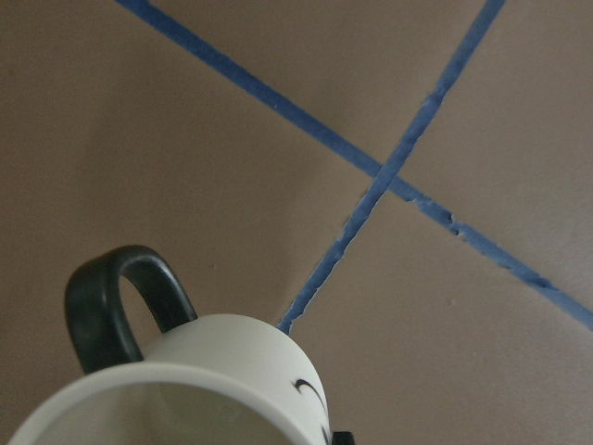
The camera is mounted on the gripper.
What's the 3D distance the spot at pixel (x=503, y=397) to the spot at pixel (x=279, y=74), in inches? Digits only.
9.0

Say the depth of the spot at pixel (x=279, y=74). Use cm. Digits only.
22.4

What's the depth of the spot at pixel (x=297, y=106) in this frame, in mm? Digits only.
227

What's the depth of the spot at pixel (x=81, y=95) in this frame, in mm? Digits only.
222

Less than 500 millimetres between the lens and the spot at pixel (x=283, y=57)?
yes

